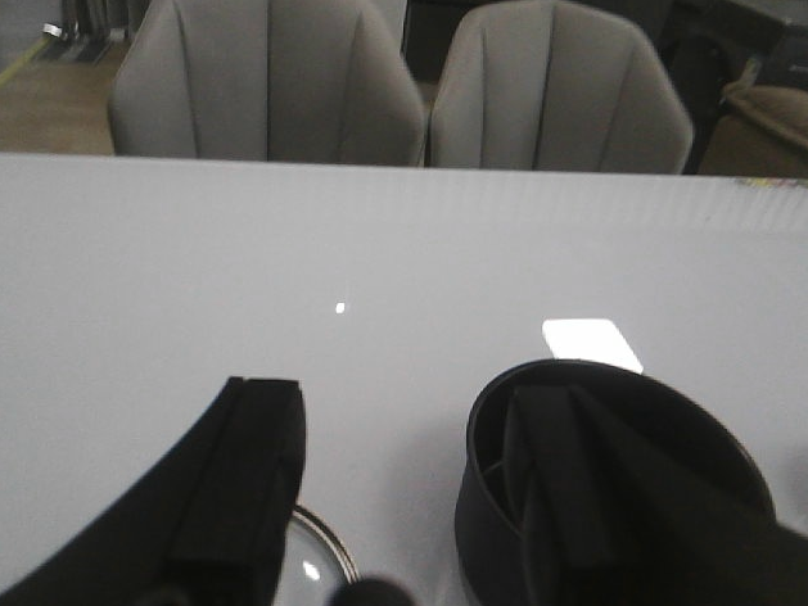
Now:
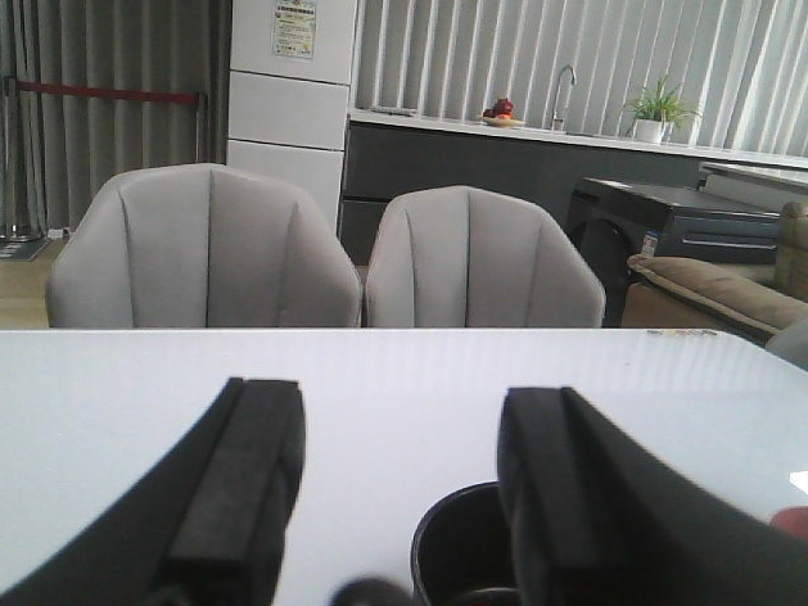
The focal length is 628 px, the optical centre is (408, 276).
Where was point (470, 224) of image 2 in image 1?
[551, 46]
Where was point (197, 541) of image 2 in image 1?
on the gripper
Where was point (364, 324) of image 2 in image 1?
[427, 157]
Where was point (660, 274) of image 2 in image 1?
[758, 106]
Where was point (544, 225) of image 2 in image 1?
[635, 48]
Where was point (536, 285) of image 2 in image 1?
[617, 120]
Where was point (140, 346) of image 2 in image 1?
[203, 176]
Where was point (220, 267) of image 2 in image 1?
[280, 89]
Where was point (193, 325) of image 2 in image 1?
[252, 155]
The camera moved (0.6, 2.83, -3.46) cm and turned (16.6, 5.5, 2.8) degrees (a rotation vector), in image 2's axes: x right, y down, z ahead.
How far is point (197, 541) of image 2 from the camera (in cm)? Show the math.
Same point in image 1: it moves with the camera, so can't triangulate
Depth by eye: about 7.7 cm
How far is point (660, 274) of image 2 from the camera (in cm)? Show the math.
Same point in image 1: (758, 106)
Lens distortion: small
Without the rotation = (758, 106) rotated by (-16.6, -5.5, -2.8) degrees = (668, 281)
Parallax in x = 668 - 660 = 8 px, too small to triangulate
Depth by eye: about 190.3 cm
